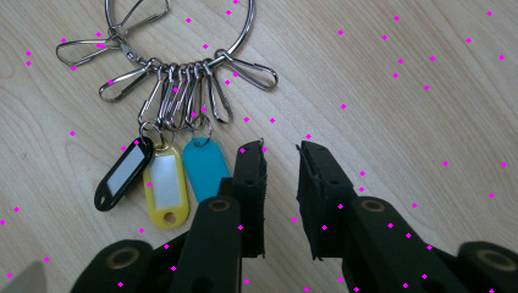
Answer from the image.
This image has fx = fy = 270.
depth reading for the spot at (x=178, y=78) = 15.1 cm
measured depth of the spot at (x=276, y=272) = 14.8 cm
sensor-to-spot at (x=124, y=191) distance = 14.5 cm
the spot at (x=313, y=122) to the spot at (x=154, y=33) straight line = 10.7 cm
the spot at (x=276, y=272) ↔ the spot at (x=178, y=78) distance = 12.3 cm
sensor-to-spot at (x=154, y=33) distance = 15.6 cm
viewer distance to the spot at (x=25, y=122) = 15.4 cm
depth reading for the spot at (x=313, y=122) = 15.2 cm
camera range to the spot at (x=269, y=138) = 15.2 cm
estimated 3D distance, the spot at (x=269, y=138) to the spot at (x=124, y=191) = 8.5 cm
